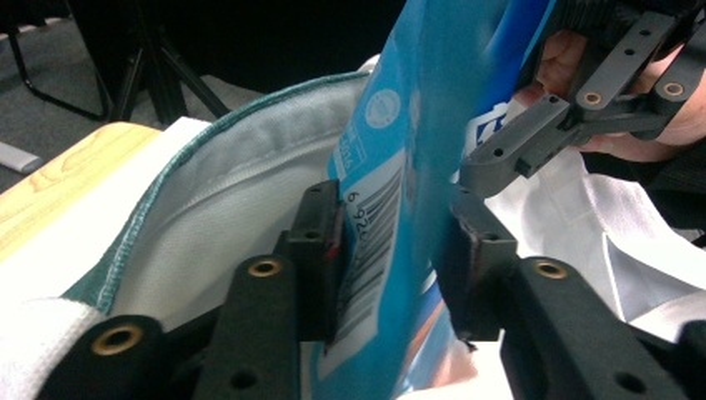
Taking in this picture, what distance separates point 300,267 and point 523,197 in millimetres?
208

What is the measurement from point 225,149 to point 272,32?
1.13m

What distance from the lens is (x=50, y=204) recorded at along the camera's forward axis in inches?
12.06

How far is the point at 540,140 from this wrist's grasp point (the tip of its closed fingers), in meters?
0.07

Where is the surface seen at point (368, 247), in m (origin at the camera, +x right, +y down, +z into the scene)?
(0.004, 0.011, 0.084)

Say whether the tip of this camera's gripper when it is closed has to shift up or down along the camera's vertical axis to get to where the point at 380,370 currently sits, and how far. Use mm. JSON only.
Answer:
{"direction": "down", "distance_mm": 29}

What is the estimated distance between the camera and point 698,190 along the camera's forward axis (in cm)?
20.0

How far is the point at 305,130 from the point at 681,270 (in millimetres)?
210

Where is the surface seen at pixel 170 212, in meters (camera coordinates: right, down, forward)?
(-0.054, 0.004, 0.106)

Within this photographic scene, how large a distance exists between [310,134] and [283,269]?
3.03 inches

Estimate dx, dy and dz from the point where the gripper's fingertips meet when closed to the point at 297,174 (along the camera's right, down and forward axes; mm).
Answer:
(-31, -18, 26)

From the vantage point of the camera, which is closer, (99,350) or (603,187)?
(99,350)

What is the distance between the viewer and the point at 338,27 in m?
1.03

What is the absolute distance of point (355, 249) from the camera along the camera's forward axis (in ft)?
0.29

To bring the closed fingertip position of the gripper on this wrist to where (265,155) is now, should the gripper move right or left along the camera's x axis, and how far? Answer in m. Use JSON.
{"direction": "left", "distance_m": 0.041}

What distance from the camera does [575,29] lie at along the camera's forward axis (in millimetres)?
153

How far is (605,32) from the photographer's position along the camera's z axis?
146 millimetres

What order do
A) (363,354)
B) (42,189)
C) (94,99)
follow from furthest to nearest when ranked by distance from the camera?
1. (94,99)
2. (42,189)
3. (363,354)

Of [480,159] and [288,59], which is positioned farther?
[288,59]

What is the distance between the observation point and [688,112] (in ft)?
0.55

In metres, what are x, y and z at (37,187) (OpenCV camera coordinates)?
(-0.281, -0.011, 0.319)

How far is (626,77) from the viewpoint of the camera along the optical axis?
13.0cm

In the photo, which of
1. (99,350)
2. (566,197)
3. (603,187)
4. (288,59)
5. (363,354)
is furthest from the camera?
(288,59)

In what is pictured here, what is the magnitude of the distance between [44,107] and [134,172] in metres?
1.44

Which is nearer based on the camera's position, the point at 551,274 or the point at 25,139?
the point at 551,274

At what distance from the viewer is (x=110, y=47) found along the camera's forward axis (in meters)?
1.10

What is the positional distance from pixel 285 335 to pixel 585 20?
171 millimetres
